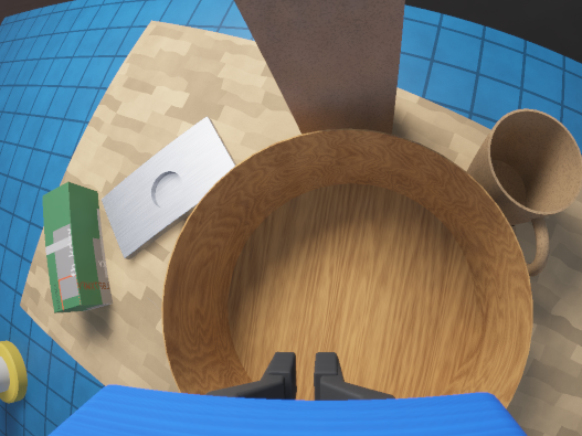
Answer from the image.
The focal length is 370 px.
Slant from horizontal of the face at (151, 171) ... 1°
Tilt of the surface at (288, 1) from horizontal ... 90°
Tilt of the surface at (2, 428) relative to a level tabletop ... 0°
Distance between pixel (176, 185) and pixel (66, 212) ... 12.3 cm
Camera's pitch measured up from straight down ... 16°
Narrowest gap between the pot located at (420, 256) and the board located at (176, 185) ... 4.5 cm
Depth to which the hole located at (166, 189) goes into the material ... 0.8 cm
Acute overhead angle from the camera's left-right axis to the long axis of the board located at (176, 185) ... 30°
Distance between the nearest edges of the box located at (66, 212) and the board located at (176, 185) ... 1.2 cm
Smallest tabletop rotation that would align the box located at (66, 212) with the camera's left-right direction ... 76°
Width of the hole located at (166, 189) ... 3.9 cm
